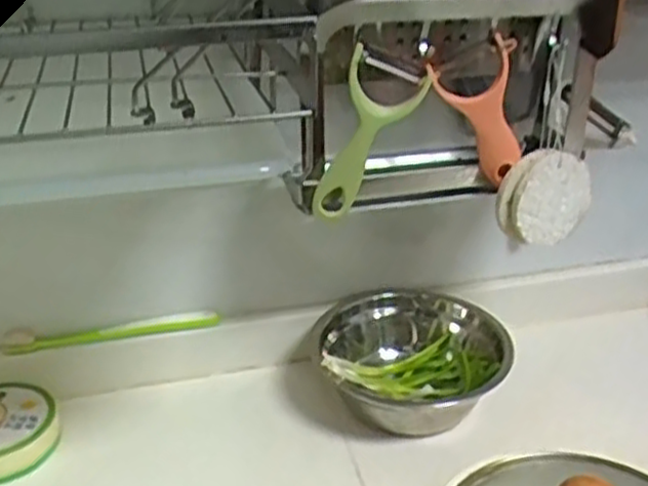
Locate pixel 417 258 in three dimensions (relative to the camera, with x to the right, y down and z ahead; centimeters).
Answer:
(9.5, 1.6, 76.6)

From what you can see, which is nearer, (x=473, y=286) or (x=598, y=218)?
(x=473, y=286)

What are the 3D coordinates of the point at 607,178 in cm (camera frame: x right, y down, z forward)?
(34.6, -7.8, 91.8)

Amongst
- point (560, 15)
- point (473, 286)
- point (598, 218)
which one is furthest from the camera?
point (598, 218)

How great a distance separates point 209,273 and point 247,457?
0.182 m

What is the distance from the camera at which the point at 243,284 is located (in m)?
0.725

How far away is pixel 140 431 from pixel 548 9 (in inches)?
18.76

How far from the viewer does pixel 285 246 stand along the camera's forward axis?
28.20 inches

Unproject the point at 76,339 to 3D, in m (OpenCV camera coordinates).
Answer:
(-0.222, 0.087, 0.686)

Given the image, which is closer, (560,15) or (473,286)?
(560,15)

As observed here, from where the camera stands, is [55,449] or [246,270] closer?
[55,449]

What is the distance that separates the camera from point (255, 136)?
474 mm

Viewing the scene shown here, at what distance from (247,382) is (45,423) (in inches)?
6.86

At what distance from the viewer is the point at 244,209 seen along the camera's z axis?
0.692m

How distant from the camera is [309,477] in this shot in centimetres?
60.6

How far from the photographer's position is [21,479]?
597mm

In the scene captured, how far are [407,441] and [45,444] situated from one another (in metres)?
0.299

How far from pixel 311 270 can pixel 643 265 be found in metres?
0.337

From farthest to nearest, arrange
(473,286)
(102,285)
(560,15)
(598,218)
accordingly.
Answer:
(598,218) > (473,286) > (102,285) > (560,15)

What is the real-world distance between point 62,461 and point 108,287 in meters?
0.155

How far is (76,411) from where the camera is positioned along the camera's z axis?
2.204 ft

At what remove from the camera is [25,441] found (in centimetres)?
61.9

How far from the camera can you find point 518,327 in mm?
759
